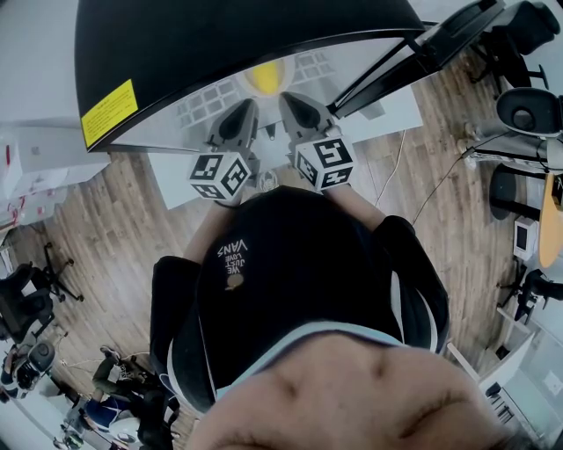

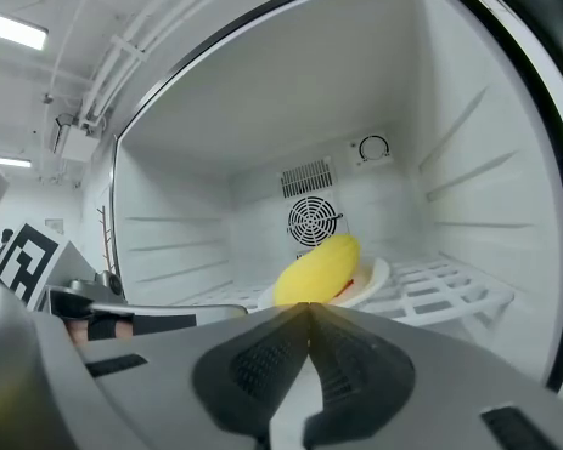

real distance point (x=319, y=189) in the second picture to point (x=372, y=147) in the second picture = 10.9 cm
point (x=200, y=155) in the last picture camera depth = 28.6 cm
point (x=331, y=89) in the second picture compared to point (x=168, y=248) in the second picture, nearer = point (x=331, y=89) in the second picture
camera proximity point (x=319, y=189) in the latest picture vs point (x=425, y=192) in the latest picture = point (x=425, y=192) in the latest picture
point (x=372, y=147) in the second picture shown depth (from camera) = 24.6 cm
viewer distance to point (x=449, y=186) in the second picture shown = 13.1 cm
